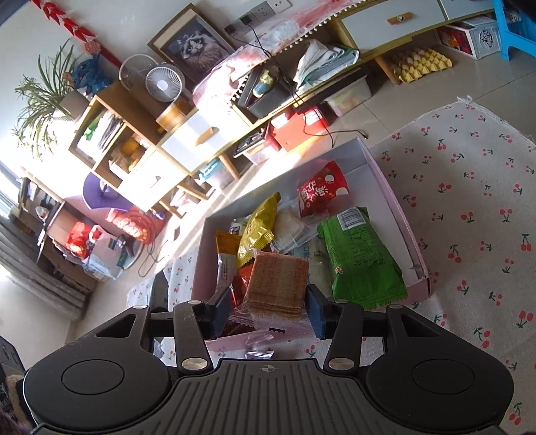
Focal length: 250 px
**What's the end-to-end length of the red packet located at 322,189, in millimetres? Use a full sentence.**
From one end to the other, the red packet located at 322,189 is roughly 66 millimetres.

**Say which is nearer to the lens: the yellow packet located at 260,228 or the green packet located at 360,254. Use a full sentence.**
In the comparison between the yellow packet located at 260,228 and the green packet located at 360,254, the closer to the camera is the green packet.

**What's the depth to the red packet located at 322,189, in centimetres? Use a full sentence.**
The red packet located at 322,189 sits 27.9 centimetres from the camera.

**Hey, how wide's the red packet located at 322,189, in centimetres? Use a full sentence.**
A grasp on the red packet located at 322,189 requires a jaw opening of about 3.6 centimetres.

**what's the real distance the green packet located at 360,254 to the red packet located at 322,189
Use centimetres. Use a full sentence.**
The vector from the green packet located at 360,254 to the red packet located at 322,189 has a length of 12.4 centimetres.

